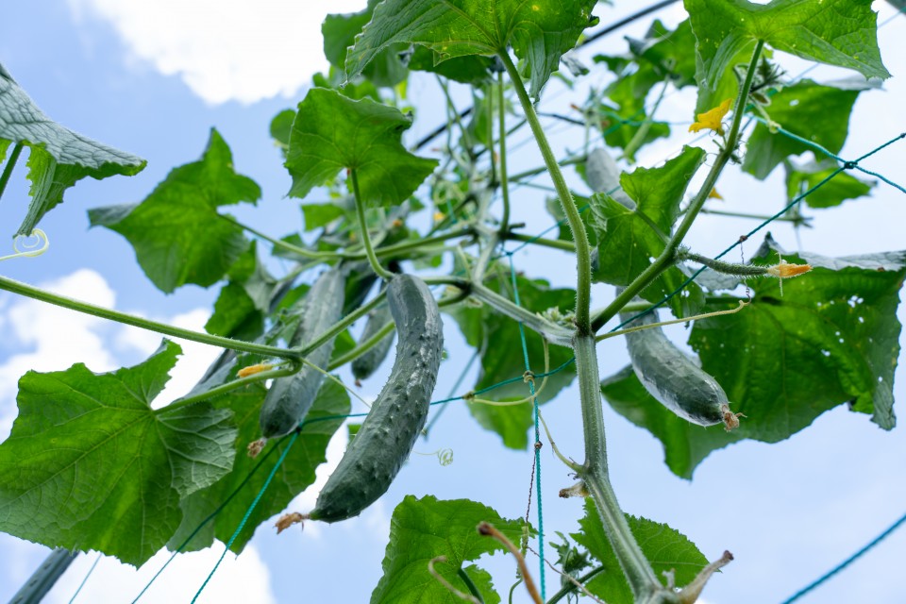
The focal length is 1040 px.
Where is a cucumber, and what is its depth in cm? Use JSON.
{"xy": [391, 407], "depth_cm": 66.7}
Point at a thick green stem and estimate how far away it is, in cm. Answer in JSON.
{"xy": [694, 205], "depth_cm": 66.2}
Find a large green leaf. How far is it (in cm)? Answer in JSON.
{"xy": [810, 344], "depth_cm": 88.8}
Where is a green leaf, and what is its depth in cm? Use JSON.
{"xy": [244, 467], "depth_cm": 93.6}
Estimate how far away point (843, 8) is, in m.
0.71
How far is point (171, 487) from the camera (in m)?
0.84
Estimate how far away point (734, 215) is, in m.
1.15
